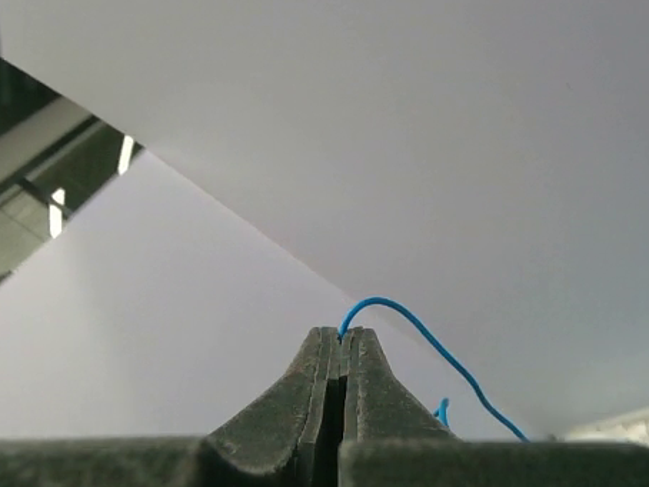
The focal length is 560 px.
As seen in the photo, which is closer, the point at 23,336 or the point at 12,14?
the point at 23,336

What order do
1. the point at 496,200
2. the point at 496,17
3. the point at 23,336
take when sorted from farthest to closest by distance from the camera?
1. the point at 23,336
2. the point at 496,200
3. the point at 496,17

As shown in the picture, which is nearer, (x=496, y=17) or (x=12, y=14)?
(x=496, y=17)

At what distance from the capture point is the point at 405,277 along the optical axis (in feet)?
3.081

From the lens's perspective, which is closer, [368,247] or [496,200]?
[496,200]

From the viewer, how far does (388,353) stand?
101.6cm

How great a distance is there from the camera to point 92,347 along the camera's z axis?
840 millimetres

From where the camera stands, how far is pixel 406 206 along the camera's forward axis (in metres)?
0.819

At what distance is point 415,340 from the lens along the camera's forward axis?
1.049 m

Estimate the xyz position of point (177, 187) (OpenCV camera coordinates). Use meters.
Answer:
(-0.255, -0.097, 1.011)

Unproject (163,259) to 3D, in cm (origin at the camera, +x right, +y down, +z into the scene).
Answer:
(-26.2, 2.7, 94.1)

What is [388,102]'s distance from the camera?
0.703 meters

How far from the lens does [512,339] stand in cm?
91.6

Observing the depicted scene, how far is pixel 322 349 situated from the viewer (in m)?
0.122

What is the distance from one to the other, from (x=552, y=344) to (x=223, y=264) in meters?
0.563

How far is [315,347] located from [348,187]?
737mm

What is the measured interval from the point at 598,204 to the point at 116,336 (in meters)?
0.699

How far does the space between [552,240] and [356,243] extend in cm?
32.4

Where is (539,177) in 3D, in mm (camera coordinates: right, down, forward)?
(264, -81, 674)

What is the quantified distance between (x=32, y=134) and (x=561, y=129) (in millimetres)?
3184

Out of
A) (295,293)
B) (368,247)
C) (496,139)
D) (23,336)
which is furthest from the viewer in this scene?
(295,293)

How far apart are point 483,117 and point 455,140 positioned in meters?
0.053

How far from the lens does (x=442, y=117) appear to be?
68.1 centimetres
